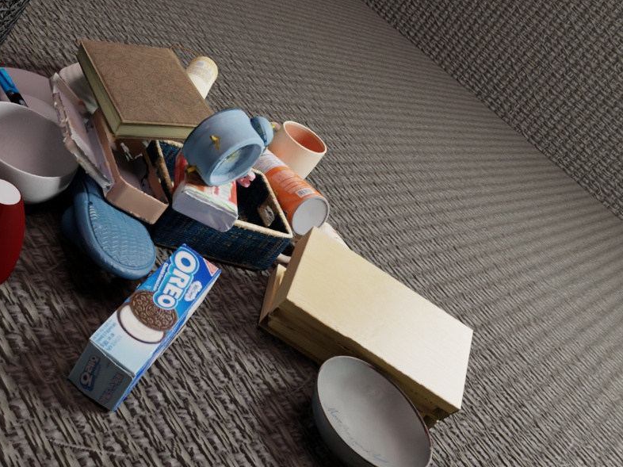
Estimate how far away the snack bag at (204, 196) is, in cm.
88.1
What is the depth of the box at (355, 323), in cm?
91.1
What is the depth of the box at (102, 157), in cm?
88.1
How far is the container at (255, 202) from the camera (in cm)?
96.6
